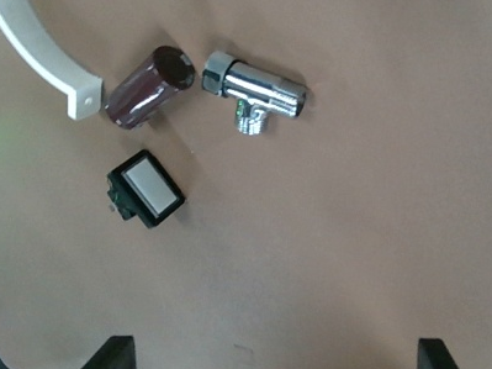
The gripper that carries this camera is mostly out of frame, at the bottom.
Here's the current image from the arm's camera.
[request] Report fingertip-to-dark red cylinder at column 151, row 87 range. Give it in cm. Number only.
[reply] 18.7
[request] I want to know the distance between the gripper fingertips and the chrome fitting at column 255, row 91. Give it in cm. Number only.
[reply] 15.2
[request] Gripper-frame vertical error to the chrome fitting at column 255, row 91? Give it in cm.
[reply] up by 10.3
